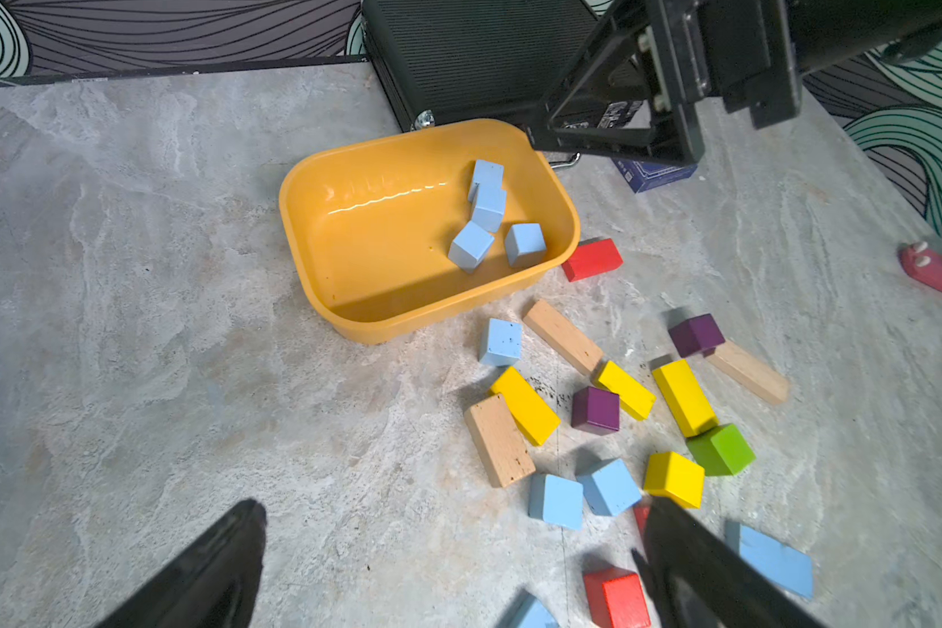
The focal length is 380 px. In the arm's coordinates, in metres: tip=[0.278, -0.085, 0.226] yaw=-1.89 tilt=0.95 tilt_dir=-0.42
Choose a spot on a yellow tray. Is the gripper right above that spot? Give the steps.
Yellow tray: pixel (372, 200)
Spot straight below the gripper: (412, 504)
Offset right in the image ≈ -0.055 m
Offset up in the image ≈ 0.257 m
Image right, in the arm's axes = (cos(yaw), sin(yaw)) = (cos(-1.89), sin(-1.89)) = (-0.314, -0.949)
Image up, in the arm's axes = (-sin(yaw), cos(yaw)) = (0.949, -0.314)
Move = offset right · image right + offset up · image up = -0.055 · (-0.314, -0.949) + 0.257 · (0.949, -0.314) = (0.261, -0.029) m
Target = tip + move = (0.278, -0.085) + (0.261, -0.029) = (0.539, -0.114) m
Distance to move = √(0.261² + (-0.029)²) = 0.263 m
Lined up (within 0.02 m)? 0.263 ≥ 0.02, so no
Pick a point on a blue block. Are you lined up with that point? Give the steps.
Blue block: pixel (611, 489)
Spot straight below the gripper: (412, 504)
Offset right in the image ≈ 0.148 m
Offset up in the image ≈ 0.009 m
Image right, in the arm's axes = (cos(yaw), sin(yaw)) = (cos(-1.89), sin(-1.89)) = (-0.314, -0.949)
Image up, in the arm's axes = (-sin(yaw), cos(yaw)) = (0.949, -0.314)
Move = offset right · image right + offset up · image up = 0.148 · (-0.314, -0.949) + 0.009 · (0.949, -0.314) = (-0.038, -0.143) m
Target = tip + move = (0.278, -0.085) + (-0.038, -0.143) = (0.240, -0.228) m
Distance to move = √((-0.038)² + (-0.143)²) = 0.148 m
Lined up (within 0.02 m)? 0.148 ≥ 0.02, so no
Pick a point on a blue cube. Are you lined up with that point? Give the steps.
Blue cube: pixel (470, 245)
Spot straight below the gripper: (412, 504)
Offset right in the image ≈ 0.042 m
Offset up in the image ≈ 0.199 m
Image right, in the arm's axes = (cos(yaw), sin(yaw)) = (cos(-1.89), sin(-1.89)) = (-0.314, -0.949)
Image up, in the arm's axes = (-sin(yaw), cos(yaw)) = (0.949, -0.314)
Move = offset right · image right + offset up · image up = 0.042 · (-0.314, -0.949) + 0.199 · (0.949, -0.314) = (0.176, -0.102) m
Target = tip + move = (0.278, -0.085) + (0.176, -0.102) = (0.454, -0.187) m
Distance to move = √(0.176² + (-0.102)²) = 0.203 m
Lined up (within 0.02 m)? 0.203 ≥ 0.02, so no
